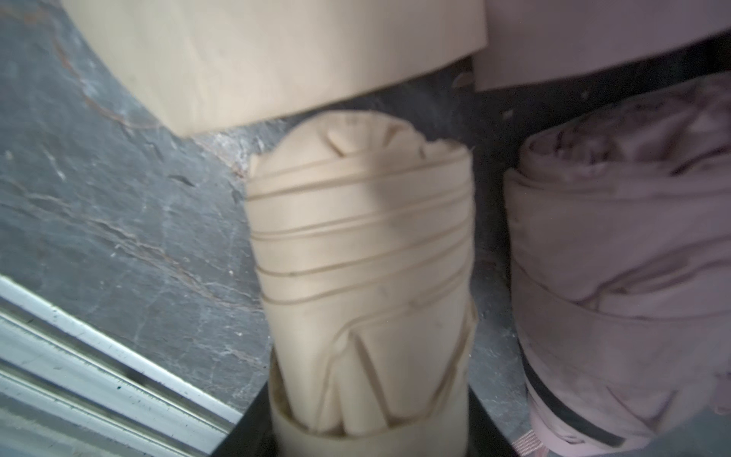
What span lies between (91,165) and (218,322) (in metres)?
0.07

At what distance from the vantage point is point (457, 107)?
8.1 centimetres

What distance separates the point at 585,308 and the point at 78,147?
15.0 cm

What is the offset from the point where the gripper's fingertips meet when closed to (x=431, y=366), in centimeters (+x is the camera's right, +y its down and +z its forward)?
(1.4, -2.2, -4.1)

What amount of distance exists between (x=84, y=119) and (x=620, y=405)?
0.593ft

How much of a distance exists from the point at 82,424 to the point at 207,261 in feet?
0.38

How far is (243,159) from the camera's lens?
81 mm

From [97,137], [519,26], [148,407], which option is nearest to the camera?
[519,26]

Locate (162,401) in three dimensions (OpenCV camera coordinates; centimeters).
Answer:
(-9.5, 8.0, 12.3)

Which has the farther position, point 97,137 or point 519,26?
point 97,137

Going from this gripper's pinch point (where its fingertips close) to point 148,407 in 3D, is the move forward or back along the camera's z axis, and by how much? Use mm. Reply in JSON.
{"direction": "forward", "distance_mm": 28}

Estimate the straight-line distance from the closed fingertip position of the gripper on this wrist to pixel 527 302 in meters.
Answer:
0.06

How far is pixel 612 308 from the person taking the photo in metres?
0.07

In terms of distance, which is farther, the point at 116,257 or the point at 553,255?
the point at 116,257

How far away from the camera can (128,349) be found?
0.354ft

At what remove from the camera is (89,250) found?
0.288 ft

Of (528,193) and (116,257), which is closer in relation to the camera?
(528,193)

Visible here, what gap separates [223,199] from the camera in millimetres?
85

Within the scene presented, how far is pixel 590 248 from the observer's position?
0.06 meters

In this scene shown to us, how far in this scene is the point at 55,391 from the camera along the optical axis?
0.375 ft

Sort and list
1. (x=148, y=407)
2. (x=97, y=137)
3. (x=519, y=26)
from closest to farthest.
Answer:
(x=519, y=26) < (x=97, y=137) < (x=148, y=407)

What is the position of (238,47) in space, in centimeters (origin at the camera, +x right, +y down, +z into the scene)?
(-2.4, -3.2, 5.0)

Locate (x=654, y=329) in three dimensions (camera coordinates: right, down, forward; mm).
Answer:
(76, 26, 66)

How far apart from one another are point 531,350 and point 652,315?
43 mm

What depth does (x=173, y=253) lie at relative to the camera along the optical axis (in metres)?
0.09

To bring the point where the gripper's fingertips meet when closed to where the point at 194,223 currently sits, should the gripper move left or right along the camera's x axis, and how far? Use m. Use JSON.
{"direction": "left", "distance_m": 0.057}

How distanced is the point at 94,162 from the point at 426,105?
0.10 metres
